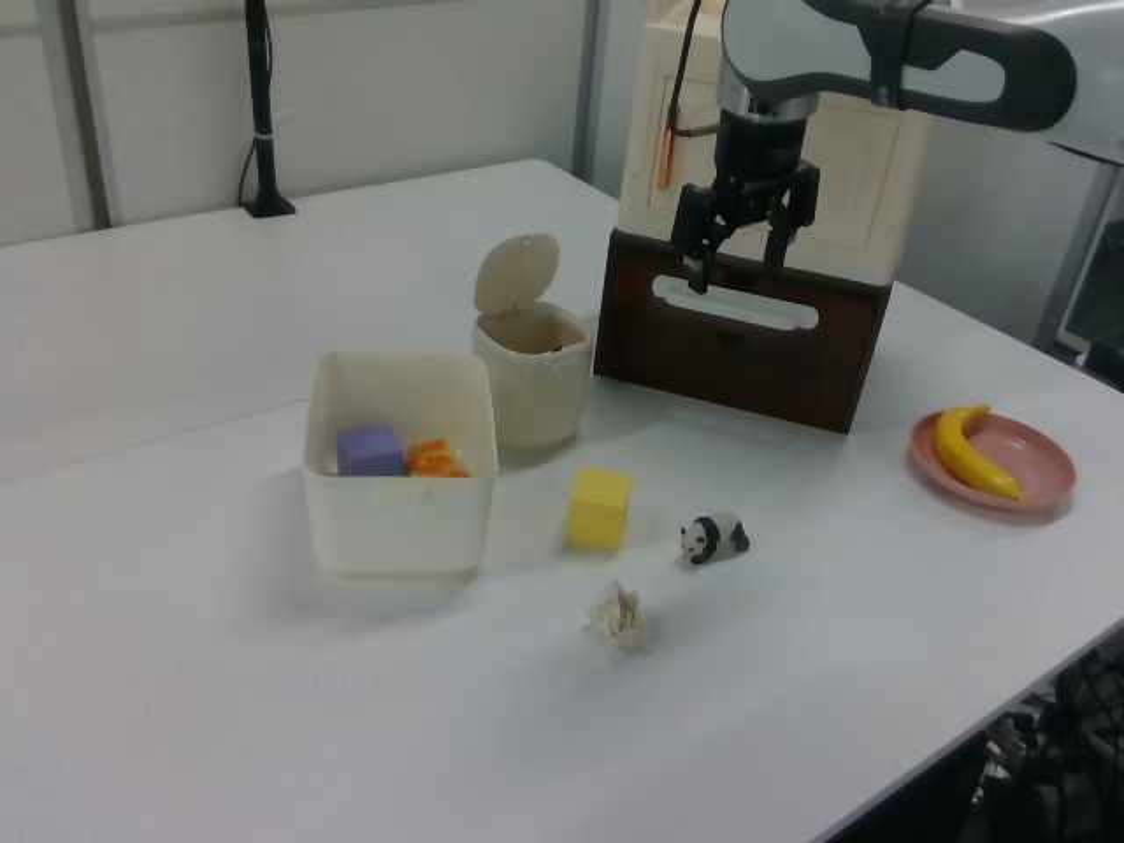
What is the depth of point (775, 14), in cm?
71.7
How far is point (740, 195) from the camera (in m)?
0.946
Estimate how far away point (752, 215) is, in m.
0.968
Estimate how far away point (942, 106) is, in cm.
66.7
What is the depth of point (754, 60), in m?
0.741
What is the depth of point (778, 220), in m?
0.987
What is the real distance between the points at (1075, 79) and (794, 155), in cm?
31.6
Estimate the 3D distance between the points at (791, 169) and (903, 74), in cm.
25.1
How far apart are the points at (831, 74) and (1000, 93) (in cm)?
11.5
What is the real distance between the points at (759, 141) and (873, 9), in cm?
22.6
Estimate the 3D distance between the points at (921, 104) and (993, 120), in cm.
4.7
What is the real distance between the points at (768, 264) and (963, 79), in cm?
39.7
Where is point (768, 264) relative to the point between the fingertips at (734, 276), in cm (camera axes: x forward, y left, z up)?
2.1, -3.6, 1.5
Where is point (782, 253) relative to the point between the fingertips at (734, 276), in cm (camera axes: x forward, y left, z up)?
0.0, -4.5, 2.2
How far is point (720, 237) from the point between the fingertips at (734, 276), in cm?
6.9
